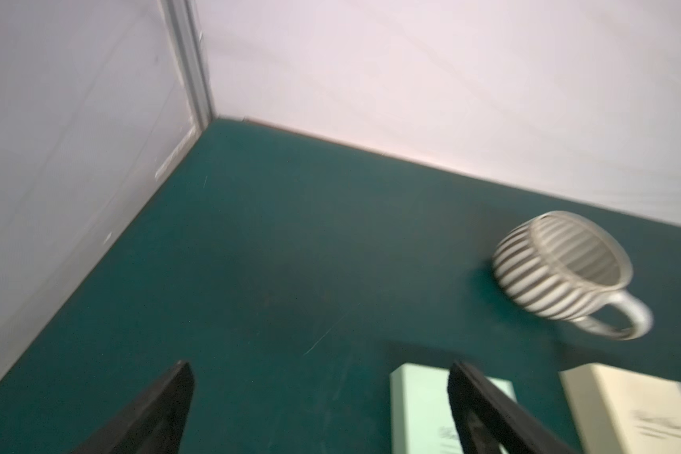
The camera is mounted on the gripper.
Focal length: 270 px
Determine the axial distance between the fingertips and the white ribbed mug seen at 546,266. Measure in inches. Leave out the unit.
6.1

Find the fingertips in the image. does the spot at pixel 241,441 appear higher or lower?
lower

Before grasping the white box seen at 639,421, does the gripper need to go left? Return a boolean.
false

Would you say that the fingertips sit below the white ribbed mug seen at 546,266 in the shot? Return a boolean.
true

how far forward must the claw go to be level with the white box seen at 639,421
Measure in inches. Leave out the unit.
2.4

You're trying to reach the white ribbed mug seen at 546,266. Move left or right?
right

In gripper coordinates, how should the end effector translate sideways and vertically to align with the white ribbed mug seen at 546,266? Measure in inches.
right by 8.6 / down by 2.3

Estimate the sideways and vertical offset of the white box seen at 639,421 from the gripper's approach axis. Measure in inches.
right by 9.8 / down by 5.3

